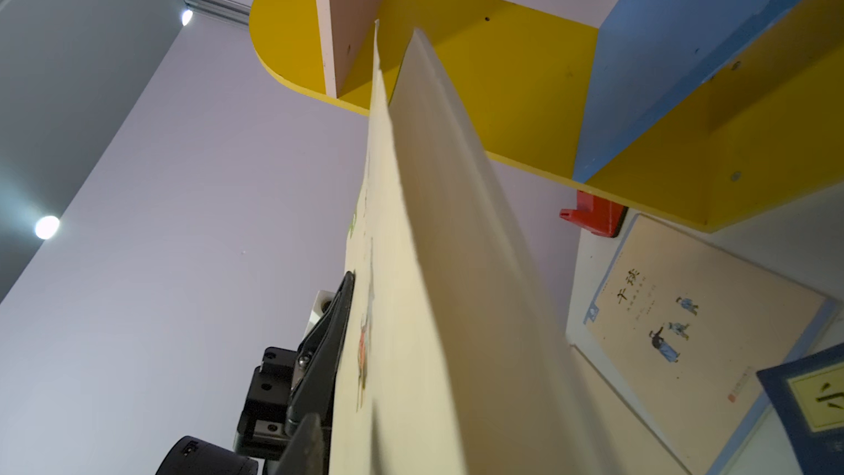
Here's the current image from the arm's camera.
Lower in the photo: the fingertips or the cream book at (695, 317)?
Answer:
The fingertips
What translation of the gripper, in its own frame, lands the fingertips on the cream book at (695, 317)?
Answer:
12.1 inches to the right, 5.7 inches down, 8.6 inches forward
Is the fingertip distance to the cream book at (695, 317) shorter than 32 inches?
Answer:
Yes
